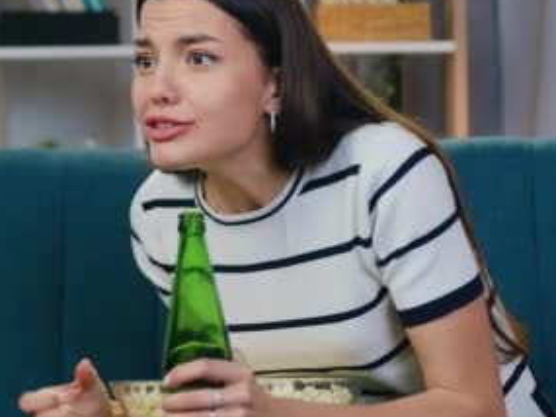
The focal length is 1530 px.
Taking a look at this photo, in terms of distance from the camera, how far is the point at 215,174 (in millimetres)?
1492

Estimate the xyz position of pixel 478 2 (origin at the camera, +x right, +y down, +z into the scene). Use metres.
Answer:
(0.48, -0.49, 3.70)

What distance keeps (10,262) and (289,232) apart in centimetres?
61

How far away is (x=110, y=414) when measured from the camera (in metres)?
1.38

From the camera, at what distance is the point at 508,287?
6.29ft

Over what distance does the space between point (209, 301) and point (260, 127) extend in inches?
11.3

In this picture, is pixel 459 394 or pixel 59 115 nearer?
pixel 459 394

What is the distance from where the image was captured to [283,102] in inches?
56.0

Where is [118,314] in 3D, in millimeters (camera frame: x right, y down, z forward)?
(-202, 134, 1927)

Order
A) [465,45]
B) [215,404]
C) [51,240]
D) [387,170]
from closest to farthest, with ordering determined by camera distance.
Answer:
[215,404] < [387,170] < [51,240] < [465,45]

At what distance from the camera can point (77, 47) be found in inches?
139

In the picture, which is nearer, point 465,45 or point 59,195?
point 59,195

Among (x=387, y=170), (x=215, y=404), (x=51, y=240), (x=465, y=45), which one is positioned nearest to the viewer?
(x=215, y=404)

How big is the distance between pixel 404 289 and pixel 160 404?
0.24m

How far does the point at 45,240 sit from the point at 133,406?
2.44 feet

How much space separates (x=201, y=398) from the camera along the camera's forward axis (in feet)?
3.74

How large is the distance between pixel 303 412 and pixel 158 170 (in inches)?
15.9

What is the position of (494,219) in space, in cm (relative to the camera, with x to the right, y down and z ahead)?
(27, 1, 193)

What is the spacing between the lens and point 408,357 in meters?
1.45

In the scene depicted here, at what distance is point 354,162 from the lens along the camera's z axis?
1431 millimetres

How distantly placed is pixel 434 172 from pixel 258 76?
0.18 metres

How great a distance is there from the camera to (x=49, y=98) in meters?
3.95

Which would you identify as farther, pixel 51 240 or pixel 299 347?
pixel 51 240
